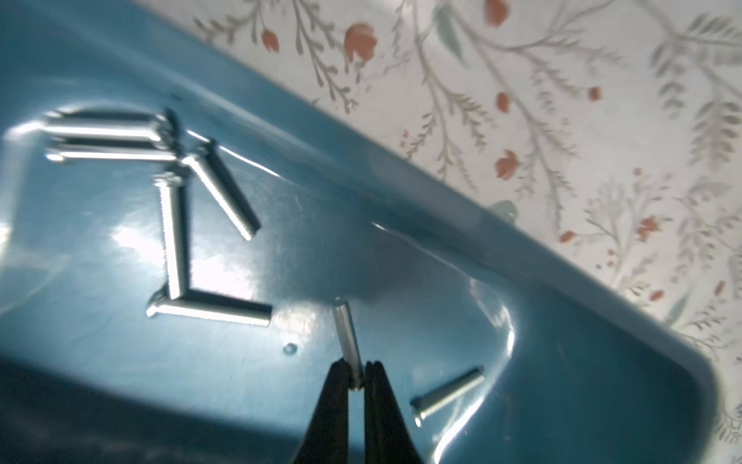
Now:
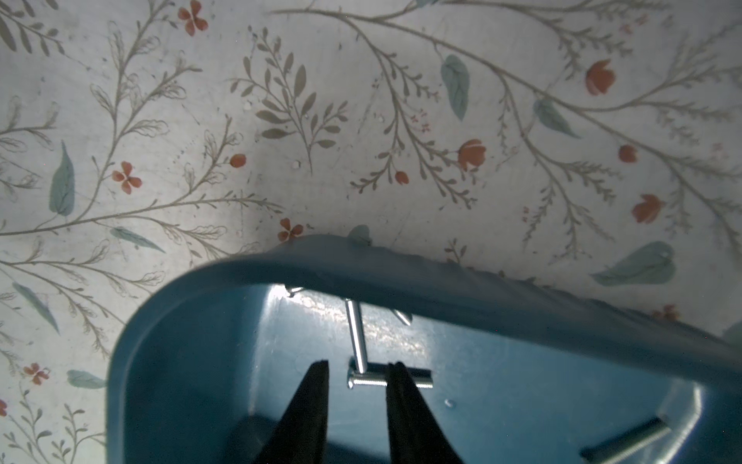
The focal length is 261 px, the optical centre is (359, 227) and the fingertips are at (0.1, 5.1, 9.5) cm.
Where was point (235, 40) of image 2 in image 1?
out of view
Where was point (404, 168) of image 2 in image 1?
[276, 28]
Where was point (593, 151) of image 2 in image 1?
[477, 88]
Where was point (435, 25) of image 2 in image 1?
out of view
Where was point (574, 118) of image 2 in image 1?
[467, 44]
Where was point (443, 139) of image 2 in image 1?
[330, 9]
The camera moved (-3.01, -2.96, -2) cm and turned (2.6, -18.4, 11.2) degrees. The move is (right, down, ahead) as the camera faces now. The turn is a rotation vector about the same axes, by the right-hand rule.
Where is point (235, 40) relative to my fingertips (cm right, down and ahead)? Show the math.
Match in image 1: out of view, so can't triangulate
Depth by eye ≈ 10.9 cm
Right of the camera ≈ -5.2 cm
Down from the camera ≈ -7.3 cm
Offset = (right, down, depth) - fingertips = (-5.2, -7.3, 10.9) - (0.1, 5.1, 9.5) = (-5.3, -12.4, 1.4) cm
Is that point where the fingertips would close? no
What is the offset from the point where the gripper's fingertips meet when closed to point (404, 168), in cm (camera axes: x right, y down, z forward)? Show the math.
Match in image 1: (276, 28)
Lens distortion: small
Without the rotation = (276, 28) rotated by (-2.6, 18.4, -11.2) degrees = (331, 68)
Disparity in y = 68 - 168 = -100 px
Pixels from centre = 68 - 227 = -159 px
Depth = (focal length * move down - pixels from centre * move ahead) / disparity = (261 * (-2.96) - (-159) * (-2)) / (-100) = (-772.56 - 318) / (-100) = -1090.56 / (-100) = 10.9 cm
Right of the camera ≈ 1.9 cm
Down from the camera ≈ -2.3 cm
Offset = (right, down, depth) - fingertips = (1.9, -2.3, 10.9) - (0.1, 5.1, 9.5) = (1.8, -7.4, 1.4) cm
Is that point where the fingertips would close? no
